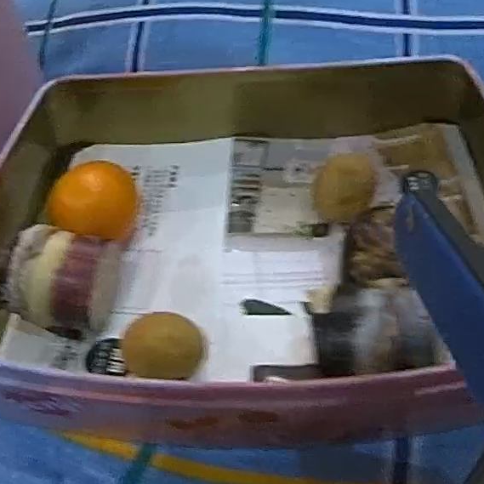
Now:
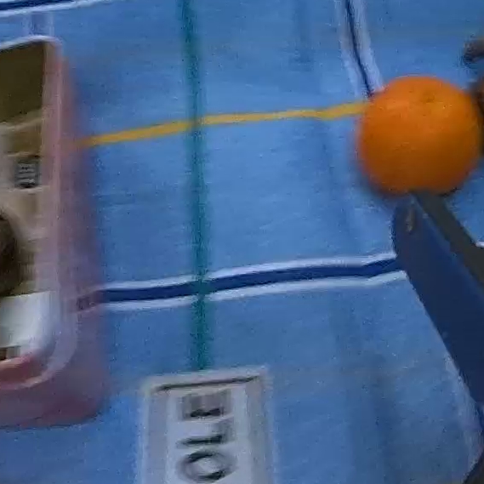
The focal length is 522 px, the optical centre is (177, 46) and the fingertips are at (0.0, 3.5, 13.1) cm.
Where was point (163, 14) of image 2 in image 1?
out of view
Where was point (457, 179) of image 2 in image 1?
out of view
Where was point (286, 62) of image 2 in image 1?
out of view
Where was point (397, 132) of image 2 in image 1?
out of view
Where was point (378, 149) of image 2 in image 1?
out of view
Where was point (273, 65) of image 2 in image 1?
out of view
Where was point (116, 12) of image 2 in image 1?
[482, 47]
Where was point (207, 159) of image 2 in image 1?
out of view
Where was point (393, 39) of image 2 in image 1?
out of view
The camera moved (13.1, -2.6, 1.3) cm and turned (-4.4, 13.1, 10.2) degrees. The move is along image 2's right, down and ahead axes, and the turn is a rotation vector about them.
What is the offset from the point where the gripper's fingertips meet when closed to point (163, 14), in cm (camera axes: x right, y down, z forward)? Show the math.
Same point in image 1: out of view, so can't triangulate
Depth by eye ≈ 25.8 cm
Right of the camera = (x − centre x) × depth / focal length = (163 − 177) × 25.8 / 522 = -0.7 cm
Down from the camera = (y − centre y) × depth / focal length = (14 − 46) × 25.8 / 522 = -1.6 cm
From the fingertips = (right, down, depth) − fingertips = (-0.7, -1.6, 25.8) − (0.0, 3.5, 13.1) = (-0.7, -5.1, 12.7) cm
Would the fingertips close on that exact spot? no
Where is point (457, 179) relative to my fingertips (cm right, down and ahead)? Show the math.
Same point in image 1: out of view, so can't triangulate
Depth by eye ≈ 16.1 cm
Right of the camera ≈ 9.9 cm
Down from the camera ≈ 4.7 cm
From the fingertips = (right, down, depth) − fingertips = (9.9, 4.7, 16.1) − (0.0, 3.5, 13.1) = (9.9, 1.2, 3.0) cm
Would the fingertips close on that exact spot? no
